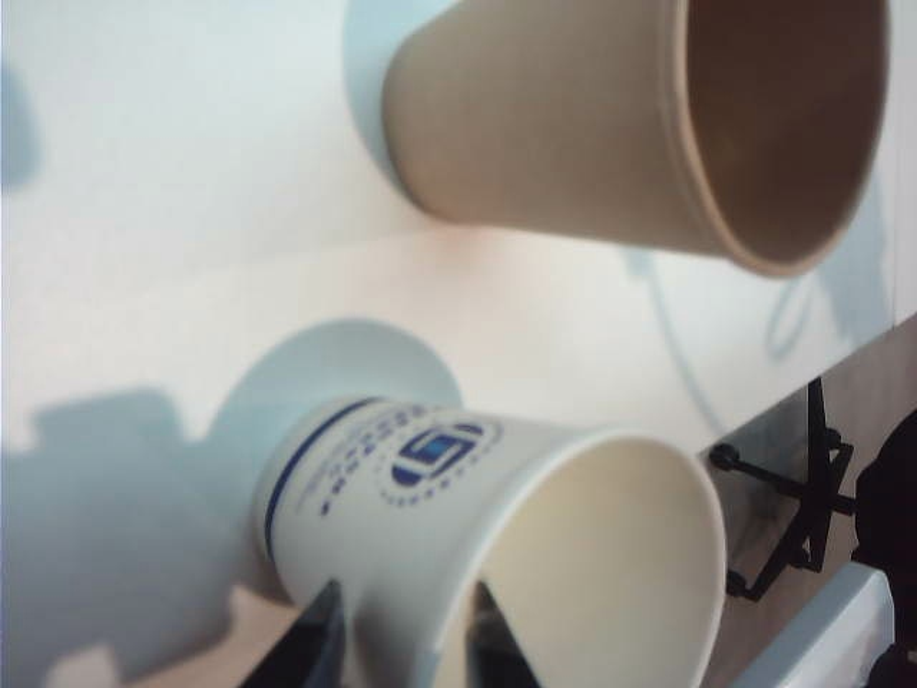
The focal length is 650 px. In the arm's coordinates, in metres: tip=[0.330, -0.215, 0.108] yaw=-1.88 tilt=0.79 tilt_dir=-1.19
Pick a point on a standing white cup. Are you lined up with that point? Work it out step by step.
Standing white cup: pixel (487, 532)
Going straight down, the gripper lands at: (407, 606)
Gap right in the image ≈ 0.008 m
Gap up in the image ≈ 0.011 m
Image right, in the arm's axes = (cos(yaw), sin(yaw)) = (cos(-1.88), sin(-1.88)) = (-0.304, -0.953)
Image up, in the arm's axes = (-sin(yaw), cos(yaw)) = (0.953, -0.304)
Move = gap right × image right + gap up × image up = 0.008 × (-0.304, -0.953) + 0.011 × (0.953, -0.304) = (0.008, -0.011) m
New position = tip + move = (0.330, -0.215) + (0.008, -0.011) = (0.338, -0.226) m
Length of the move = √(0.008² + (-0.011)²) = 0.014 m
Lined up (within 0.02 m)? 0.014 < 0.02, so yes
